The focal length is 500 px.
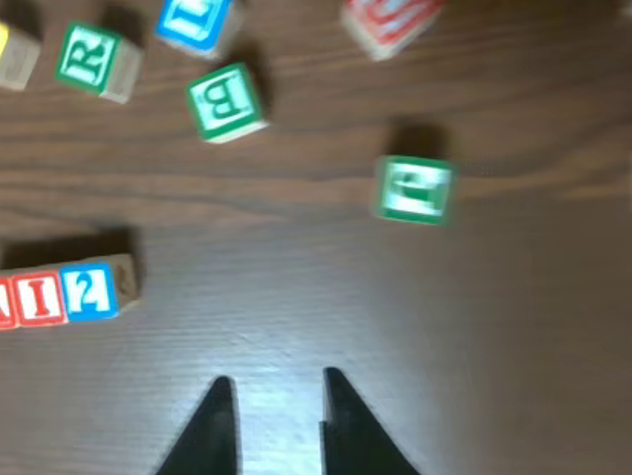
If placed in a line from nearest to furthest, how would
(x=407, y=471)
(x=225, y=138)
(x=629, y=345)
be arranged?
(x=407, y=471)
(x=225, y=138)
(x=629, y=345)

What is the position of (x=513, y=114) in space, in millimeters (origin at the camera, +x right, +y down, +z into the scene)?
(100, -63, 264)

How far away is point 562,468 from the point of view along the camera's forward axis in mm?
288

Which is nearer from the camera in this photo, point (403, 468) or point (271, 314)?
point (403, 468)

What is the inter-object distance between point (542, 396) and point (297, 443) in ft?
0.453

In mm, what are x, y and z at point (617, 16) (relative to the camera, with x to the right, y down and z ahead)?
(147, -109, 256)

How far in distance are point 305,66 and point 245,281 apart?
12.3 cm

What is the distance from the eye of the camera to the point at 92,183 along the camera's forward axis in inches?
10.99

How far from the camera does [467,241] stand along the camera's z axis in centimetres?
27.4

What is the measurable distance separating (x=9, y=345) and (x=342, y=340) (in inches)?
8.18

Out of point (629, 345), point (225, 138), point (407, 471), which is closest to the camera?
point (407, 471)

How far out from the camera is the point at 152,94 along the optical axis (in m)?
0.271

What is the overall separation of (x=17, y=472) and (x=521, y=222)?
344 mm

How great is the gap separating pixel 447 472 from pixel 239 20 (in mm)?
276

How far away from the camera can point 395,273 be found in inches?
10.94

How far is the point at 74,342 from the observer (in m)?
0.293

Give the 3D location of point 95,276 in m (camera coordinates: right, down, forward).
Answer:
(-0.118, 0.021, 0.254)

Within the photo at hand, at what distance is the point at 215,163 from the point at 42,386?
0.181m

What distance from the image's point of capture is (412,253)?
0.905 ft

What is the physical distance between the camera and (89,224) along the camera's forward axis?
0.926 ft

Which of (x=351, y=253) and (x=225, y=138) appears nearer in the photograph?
(x=225, y=138)

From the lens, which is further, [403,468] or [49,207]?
[49,207]

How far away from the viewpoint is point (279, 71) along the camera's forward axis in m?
0.266
